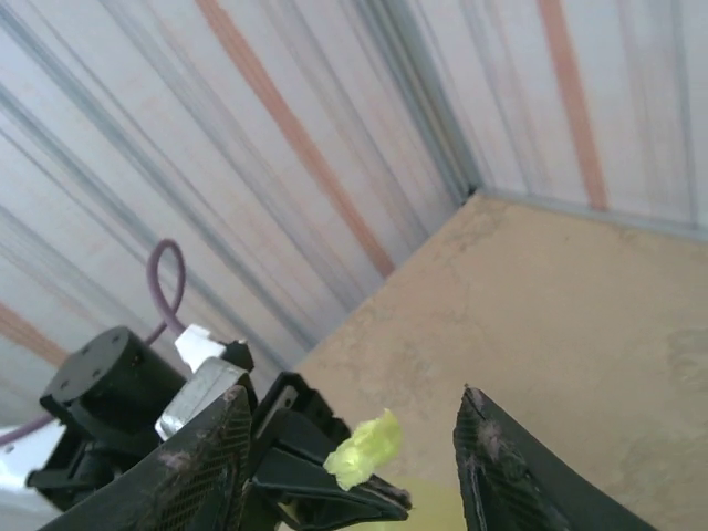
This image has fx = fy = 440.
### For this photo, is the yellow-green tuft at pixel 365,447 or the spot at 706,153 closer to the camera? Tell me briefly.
Going with the yellow-green tuft at pixel 365,447.

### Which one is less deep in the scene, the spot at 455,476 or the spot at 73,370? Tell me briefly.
The spot at 73,370 is nearer.

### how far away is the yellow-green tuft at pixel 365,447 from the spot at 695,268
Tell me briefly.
Best guess: 0.548 metres.

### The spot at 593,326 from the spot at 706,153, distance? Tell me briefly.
The distance is about 0.247 metres.

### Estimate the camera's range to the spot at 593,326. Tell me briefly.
0.556 metres or so.

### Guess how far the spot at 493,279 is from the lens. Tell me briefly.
About 0.706 metres.

